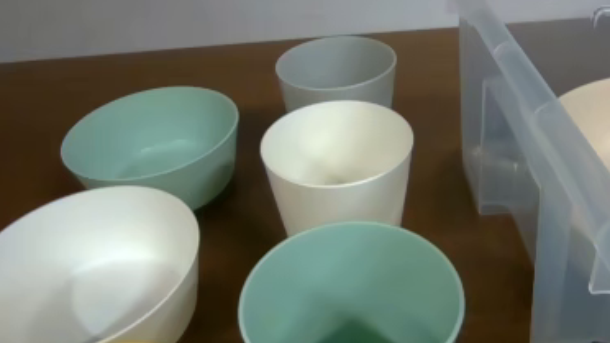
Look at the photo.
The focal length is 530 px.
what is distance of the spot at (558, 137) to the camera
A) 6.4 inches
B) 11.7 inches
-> A)
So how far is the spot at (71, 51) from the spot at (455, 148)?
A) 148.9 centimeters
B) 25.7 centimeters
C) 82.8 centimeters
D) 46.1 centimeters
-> D)
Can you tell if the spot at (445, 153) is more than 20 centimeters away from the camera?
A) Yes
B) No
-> A)
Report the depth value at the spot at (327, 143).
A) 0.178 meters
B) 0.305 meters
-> B)
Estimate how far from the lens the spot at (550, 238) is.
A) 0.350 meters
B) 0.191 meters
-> B)
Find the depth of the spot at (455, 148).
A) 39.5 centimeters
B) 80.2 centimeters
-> A)
